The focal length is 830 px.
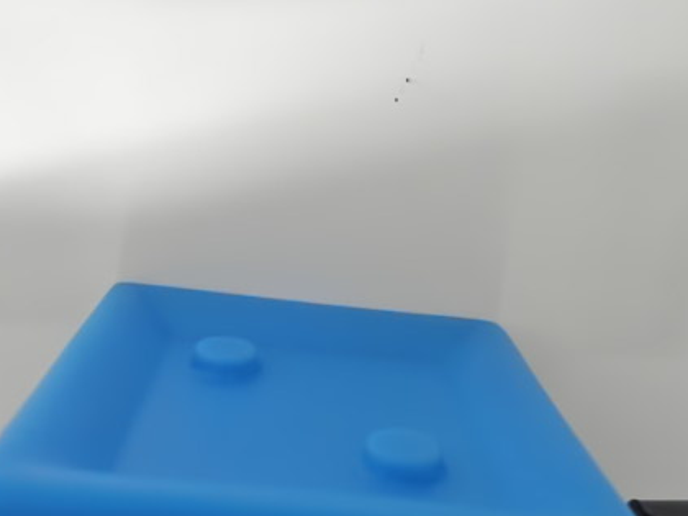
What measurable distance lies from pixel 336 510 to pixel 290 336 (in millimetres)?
38

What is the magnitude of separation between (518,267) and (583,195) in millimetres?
13

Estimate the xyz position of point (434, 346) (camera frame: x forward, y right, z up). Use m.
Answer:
(0.105, 0.012, -0.011)

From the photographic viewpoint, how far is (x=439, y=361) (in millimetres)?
101

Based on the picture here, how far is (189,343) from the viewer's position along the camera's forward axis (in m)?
0.095

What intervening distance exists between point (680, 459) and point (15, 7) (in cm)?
10.9

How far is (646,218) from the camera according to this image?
0.112m

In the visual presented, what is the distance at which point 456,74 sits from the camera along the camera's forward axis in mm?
107

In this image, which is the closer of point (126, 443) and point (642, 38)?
point (126, 443)

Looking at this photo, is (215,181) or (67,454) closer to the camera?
(67,454)

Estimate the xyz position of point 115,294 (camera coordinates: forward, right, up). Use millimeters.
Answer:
(106, -29, -5)

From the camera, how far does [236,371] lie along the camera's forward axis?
8.7 centimetres

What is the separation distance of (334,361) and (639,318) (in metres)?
0.046

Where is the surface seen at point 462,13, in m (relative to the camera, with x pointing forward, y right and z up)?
(0.105, 0.015, 0.030)

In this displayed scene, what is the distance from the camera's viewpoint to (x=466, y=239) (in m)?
0.112

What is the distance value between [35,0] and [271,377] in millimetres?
56

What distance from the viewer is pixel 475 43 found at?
10.6cm

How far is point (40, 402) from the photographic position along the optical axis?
74 millimetres

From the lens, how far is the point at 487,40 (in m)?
0.106

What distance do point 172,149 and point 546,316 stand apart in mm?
55

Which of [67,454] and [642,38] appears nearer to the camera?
[67,454]
